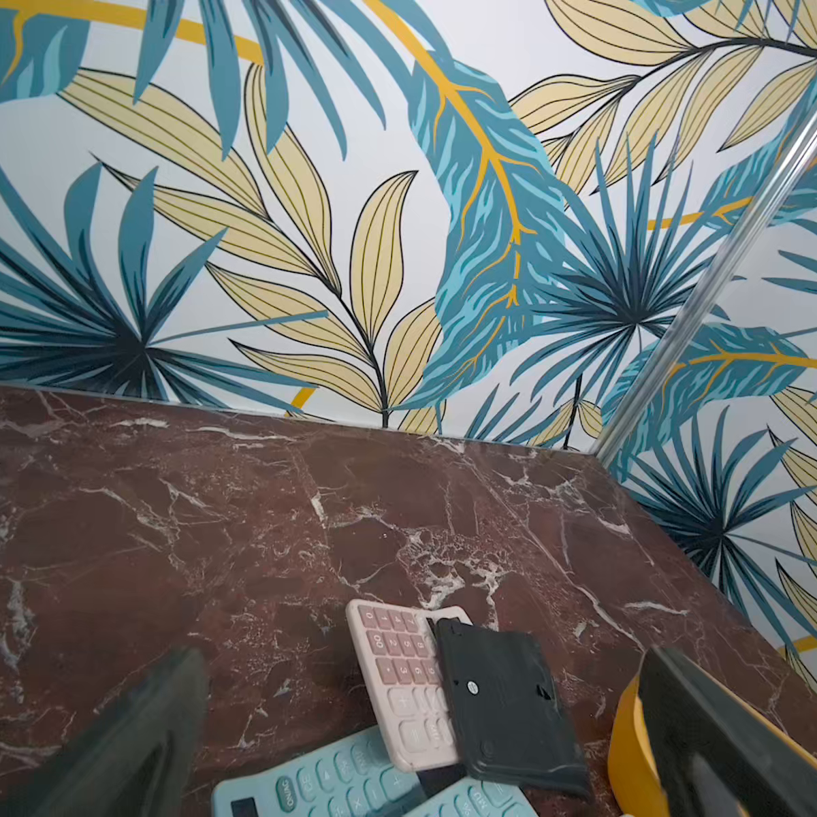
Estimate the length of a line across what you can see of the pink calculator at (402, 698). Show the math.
Actual size ≈ 12.5 cm
Edges: (398, 768), (408, 608)
Size in pixels = sqrt((408 - 398)^2 + (768 - 608)^2) = 160 px
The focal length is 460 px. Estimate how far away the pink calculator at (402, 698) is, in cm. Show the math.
Depth = focal length * actual size / size in pixels = 460 * 12.5 / 160 = 35.9 cm
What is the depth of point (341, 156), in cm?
52.8
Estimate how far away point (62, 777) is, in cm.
6.2
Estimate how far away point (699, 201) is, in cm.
77.5
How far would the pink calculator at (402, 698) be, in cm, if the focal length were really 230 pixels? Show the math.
Depth = focal length * actual size / size in pixels = 230 * 12.5 / 160 = 18.0 cm
